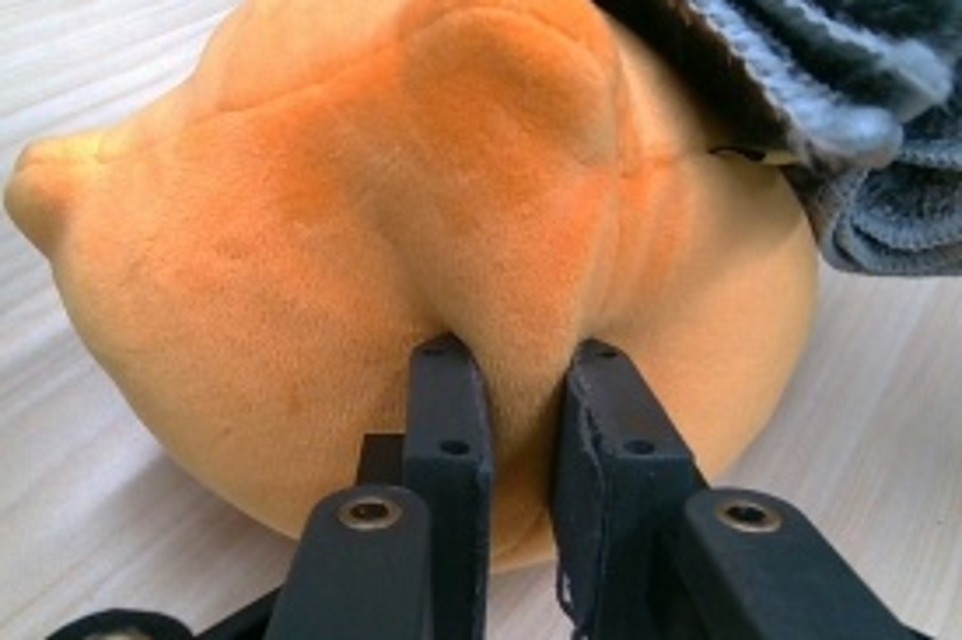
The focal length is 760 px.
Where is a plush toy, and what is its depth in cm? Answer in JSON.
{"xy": [407, 239], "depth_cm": 9.6}
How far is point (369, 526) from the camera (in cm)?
6.9
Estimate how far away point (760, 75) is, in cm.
9.6
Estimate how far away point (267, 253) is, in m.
0.10
